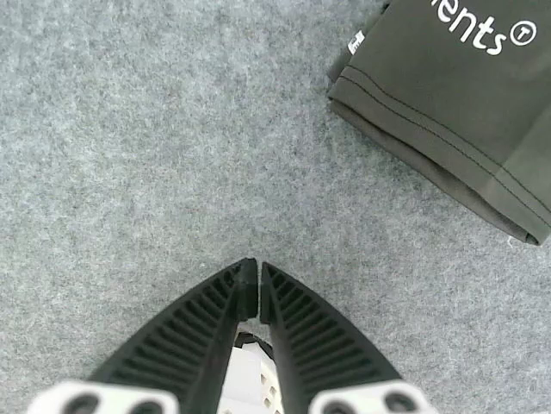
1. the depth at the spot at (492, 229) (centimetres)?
24.1
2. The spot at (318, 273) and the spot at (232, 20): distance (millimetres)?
153
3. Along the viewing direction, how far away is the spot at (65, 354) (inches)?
9.7
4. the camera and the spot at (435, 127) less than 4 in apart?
No.
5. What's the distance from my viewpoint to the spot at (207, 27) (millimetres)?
210
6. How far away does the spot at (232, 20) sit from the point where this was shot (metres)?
0.209
